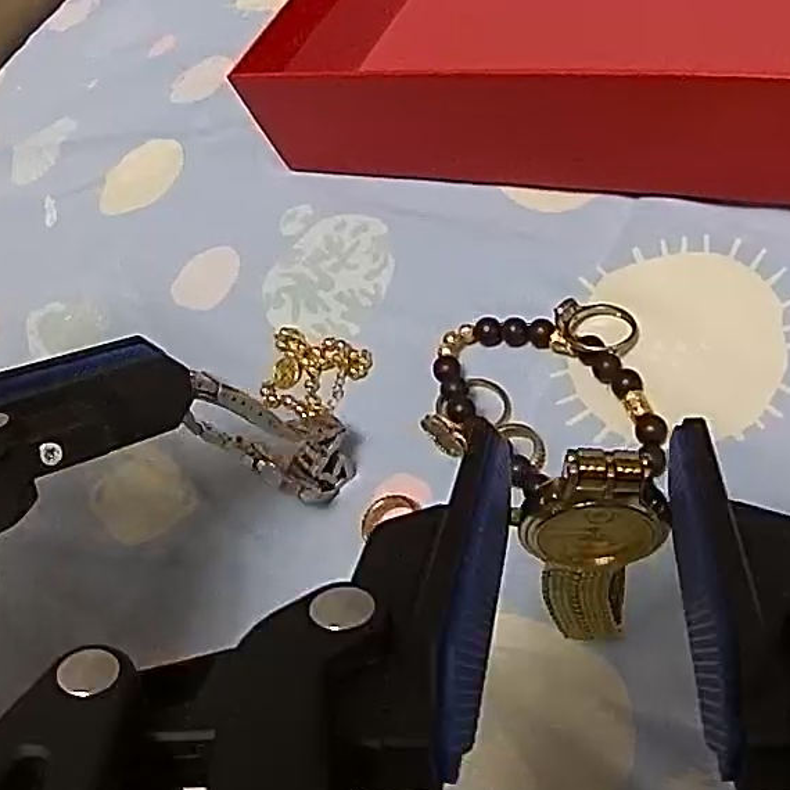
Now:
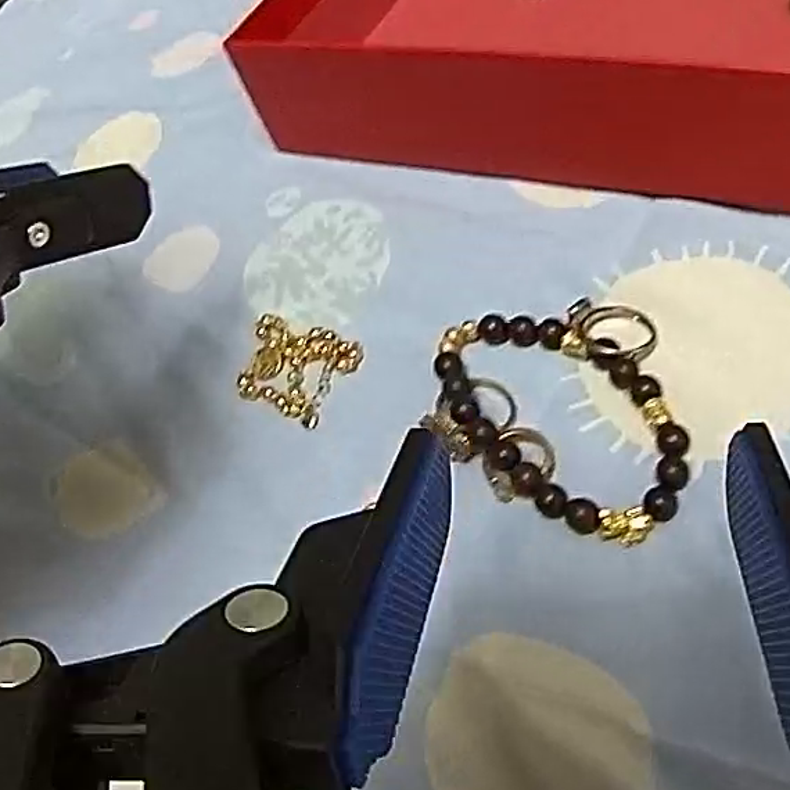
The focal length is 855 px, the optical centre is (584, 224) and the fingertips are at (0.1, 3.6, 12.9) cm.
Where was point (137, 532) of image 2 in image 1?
[177, 536]
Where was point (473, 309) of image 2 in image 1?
[469, 314]
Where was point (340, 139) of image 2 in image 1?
[346, 156]
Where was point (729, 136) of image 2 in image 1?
[705, 134]
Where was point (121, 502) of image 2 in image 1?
[160, 509]
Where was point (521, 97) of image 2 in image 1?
[502, 111]
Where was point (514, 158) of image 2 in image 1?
[507, 166]
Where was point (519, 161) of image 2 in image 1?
[510, 168]
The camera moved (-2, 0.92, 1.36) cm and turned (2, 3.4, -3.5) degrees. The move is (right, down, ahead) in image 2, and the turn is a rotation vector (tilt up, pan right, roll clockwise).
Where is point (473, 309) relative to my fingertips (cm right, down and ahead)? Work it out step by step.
Same point in image 1: (469, 314)
Lens distortion: small
With the camera's turn undone = (469, 314) rotated by (-2, -3.4, 3.5) degrees = (410, 336)
Disparity in x = 410 - 473 = -63 px
Pixels from centre = 410 - 584 = -174 px
Depth = (focal length * move right - pixels from centre * move ahead) / disparity = (855 * (-2) - (-174) * 1.36) / (-63) = (-1710 - (-236.64)) / (-63) = -1473.36 / (-63) = 23.4 cm
Right of the camera = (x - centre x) * depth / focal length = (473 - 584) * 23.4 / 855 = -3.0 cm
Down from the camera = (y - centre y) * depth / focal length = (309 - 224) * 23.4 / 855 = 2.3 cm
Offset = (right, down, depth) - fingertips = (-3.0, 2.3, 23.4) - (0.1, 3.6, 12.9) = (-3.1, -1.3, 10.5) cm
Would closing now pinch that exact spot? no
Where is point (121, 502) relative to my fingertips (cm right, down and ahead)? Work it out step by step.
Same point in image 1: (160, 509)
Lens distortion: noticeable, but triangulation still works here
With the camera's turn undone = (160, 509) rotated by (-2, -3.4, 3.5) degrees = (71, 523)
Disparity in x = 71 - 121 = -50 px
Pixels from centre = 71 - 584 = -513 px
Depth = (focal length * move right - pixels from centre * move ahead) / disparity = (855 * (-2) - (-513) * 1.36) / (-50) = (-1710 - (-697.68)) / (-50) = -1012.32 / (-50) = 20.2 cm
Right of the camera ~ -12.8 cm
Down from the camera ~ 7.7 cm
Offset = (right, down, depth) - fingertips = (-12.8, 7.7, 20.2) - (0.1, 3.6, 12.9) = (-12.9, 4.1, 7.3) cm
Would closing now pinch that exact spot? no
